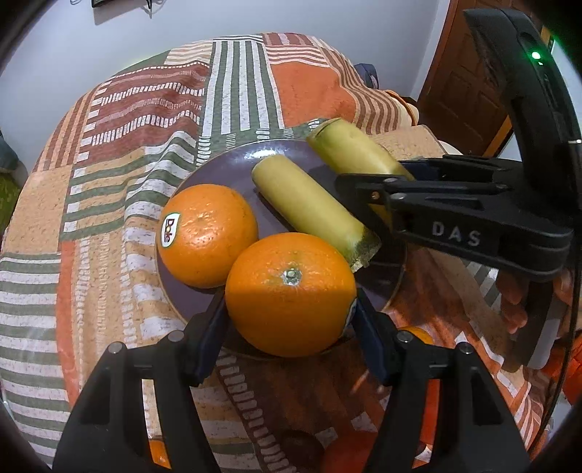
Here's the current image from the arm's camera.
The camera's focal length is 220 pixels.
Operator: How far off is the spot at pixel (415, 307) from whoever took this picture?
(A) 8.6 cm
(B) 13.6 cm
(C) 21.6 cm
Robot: B
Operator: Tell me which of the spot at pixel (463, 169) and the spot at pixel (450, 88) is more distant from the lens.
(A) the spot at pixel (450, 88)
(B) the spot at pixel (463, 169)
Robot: A
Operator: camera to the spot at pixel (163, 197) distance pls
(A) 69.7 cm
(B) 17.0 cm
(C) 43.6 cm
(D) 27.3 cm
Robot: B
